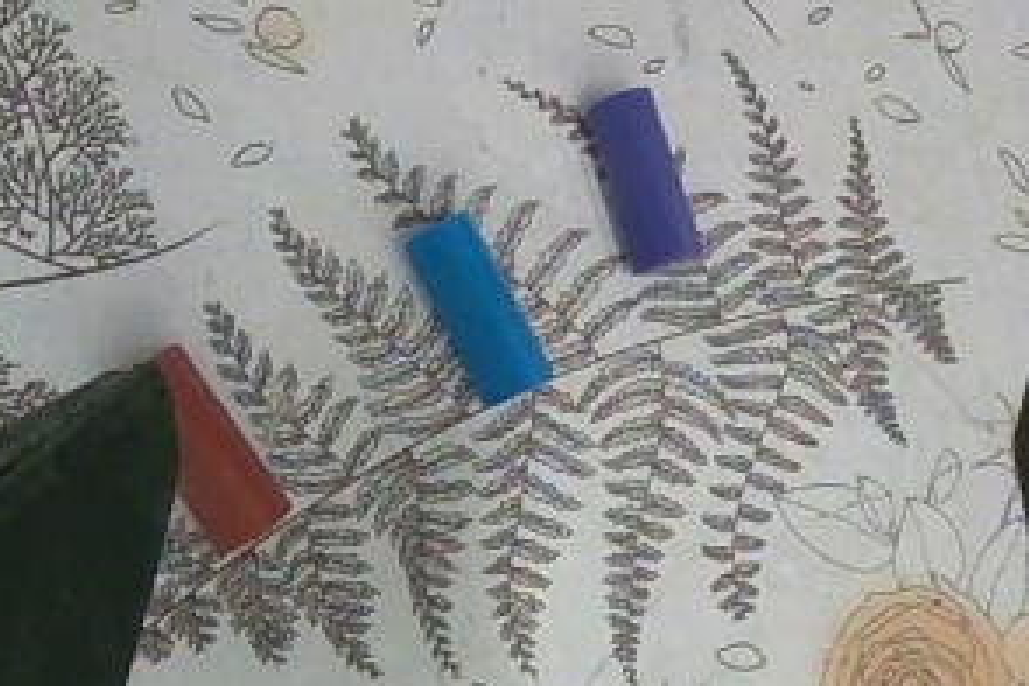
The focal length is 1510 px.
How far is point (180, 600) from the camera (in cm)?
22.1
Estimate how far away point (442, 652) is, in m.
0.235
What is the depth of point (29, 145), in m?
0.225
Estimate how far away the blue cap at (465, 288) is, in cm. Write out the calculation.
Physical size ≈ 3.1 cm
Edges: (428, 220), (521, 392)
Apparent size = √((521 - 428)² + (392 - 220)²) = 196 px
Distance from the camera = focal length · physical size / apparent size = 1510 · 3.1 / 196 = 23.9 cm
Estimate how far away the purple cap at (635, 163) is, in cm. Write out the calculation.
Physical size ≈ 3.2 cm
Edges: (612, 88), (668, 269)
Apparent size = √((668 - 612)² + (269 - 88)²) = 189 px
Distance from the camera = focal length · physical size / apparent size = 1510 · 3.2 / 189 = 25.6 cm
